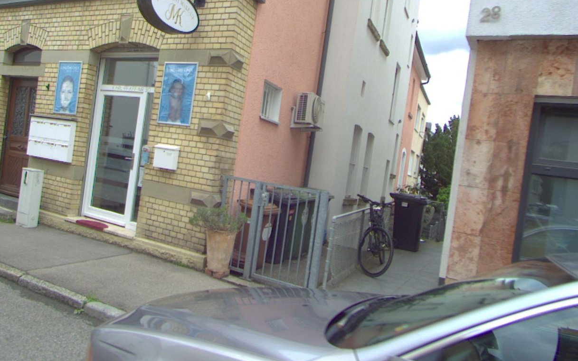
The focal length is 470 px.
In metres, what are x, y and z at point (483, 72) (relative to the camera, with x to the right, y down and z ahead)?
(1.90, -1.03, 4.80)

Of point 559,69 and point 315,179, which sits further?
point 315,179

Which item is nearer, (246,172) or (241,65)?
(241,65)

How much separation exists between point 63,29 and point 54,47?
0.36 meters

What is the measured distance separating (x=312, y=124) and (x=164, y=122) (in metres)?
2.82

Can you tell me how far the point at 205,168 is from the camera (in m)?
6.28

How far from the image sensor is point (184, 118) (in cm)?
647

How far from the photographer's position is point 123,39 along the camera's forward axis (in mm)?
7045

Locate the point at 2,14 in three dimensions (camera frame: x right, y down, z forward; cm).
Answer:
(-562, -313, 862)

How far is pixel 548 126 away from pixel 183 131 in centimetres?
434

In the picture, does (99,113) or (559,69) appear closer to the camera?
(559,69)

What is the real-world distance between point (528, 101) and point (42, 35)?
25.4 ft

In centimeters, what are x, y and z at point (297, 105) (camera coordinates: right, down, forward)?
(13, -133, 859)

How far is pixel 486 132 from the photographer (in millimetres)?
4766

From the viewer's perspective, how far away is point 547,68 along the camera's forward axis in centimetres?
456

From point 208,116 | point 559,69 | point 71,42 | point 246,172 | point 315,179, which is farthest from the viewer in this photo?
point 315,179

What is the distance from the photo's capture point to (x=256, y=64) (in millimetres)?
6839

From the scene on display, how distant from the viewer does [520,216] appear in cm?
467

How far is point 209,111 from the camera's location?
20.7 ft

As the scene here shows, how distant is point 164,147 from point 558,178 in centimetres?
475

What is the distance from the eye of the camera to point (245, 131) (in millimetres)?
6789

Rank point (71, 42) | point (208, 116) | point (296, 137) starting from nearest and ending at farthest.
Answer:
1. point (208, 116)
2. point (71, 42)
3. point (296, 137)

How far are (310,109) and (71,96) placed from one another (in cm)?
410
